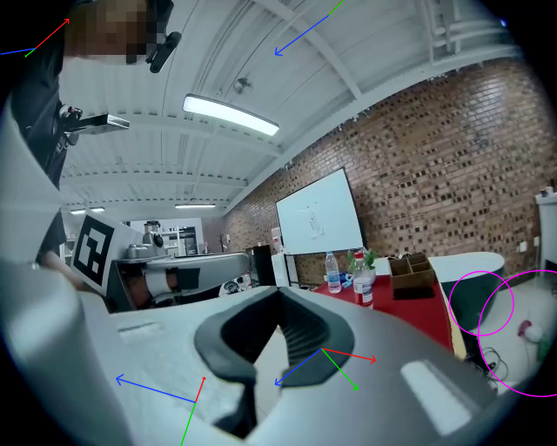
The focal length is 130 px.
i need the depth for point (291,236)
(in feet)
~6.5 ft
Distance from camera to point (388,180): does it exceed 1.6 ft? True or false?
true
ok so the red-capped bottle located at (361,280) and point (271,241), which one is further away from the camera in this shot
point (271,241)
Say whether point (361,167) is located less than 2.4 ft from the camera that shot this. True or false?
false
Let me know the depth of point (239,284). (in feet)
~10.1 ft
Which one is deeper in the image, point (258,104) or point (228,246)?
point (228,246)
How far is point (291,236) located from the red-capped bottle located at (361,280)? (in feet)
~5.2 ft
